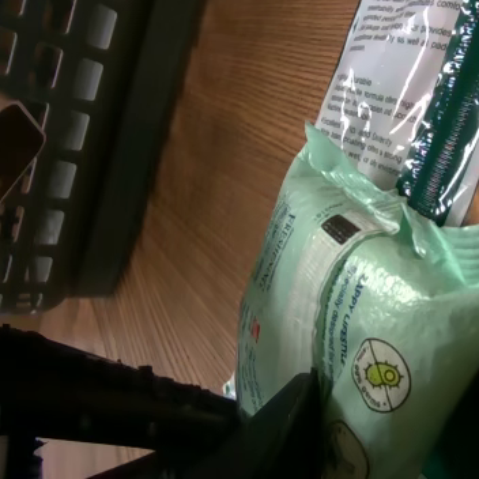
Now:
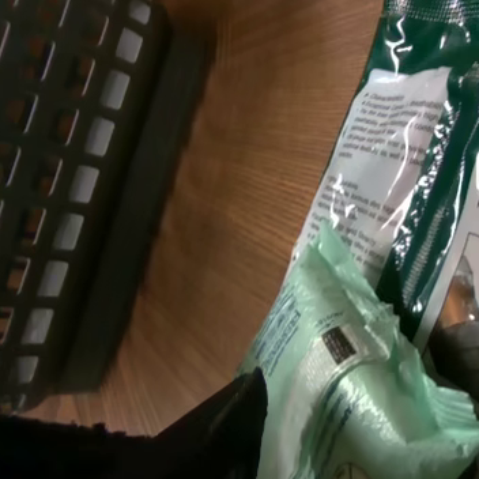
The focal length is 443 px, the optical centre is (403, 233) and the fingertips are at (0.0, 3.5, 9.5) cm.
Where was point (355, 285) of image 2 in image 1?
[354, 183]
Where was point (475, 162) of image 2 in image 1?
out of view
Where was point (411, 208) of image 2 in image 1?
[433, 100]
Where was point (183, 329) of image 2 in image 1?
[194, 236]
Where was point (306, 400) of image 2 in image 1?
[309, 295]
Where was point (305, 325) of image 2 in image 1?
[302, 224]
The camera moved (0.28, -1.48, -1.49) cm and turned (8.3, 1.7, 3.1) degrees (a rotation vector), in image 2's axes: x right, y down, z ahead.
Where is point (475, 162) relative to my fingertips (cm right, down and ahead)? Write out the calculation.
Same point in image 1: out of view, so can't triangulate
Estimated depth ≈ 12.0 cm
Right of the camera = (x - centre x) * depth / focal length = (475 - 403) * 12.0 / 443 = 2.0 cm
Down from the camera = (y - centre y) * depth / focal length = (162 - 233) * 12.0 / 443 = -1.9 cm
From the fingertips = (right, down, depth) - fingertips = (2.0, -1.9, 12.0) - (0.0, 3.5, 9.5) = (2.0, -5.4, 2.5) cm
Between the fingers? no
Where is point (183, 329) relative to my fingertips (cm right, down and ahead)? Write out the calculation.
Same point in image 1: (194, 236)
Lens distortion: small, but the point shifts too little to triangulate reliably
Estimated depth ≈ 26.3 cm
Right of the camera ≈ -13.2 cm
Down from the camera ≈ 5.8 cm
From the fingertips = (right, down, depth) - fingertips = (-13.2, 5.8, 26.3) - (0.0, 3.5, 9.5) = (-13.2, 2.3, 16.8) cm
Between the fingers? no
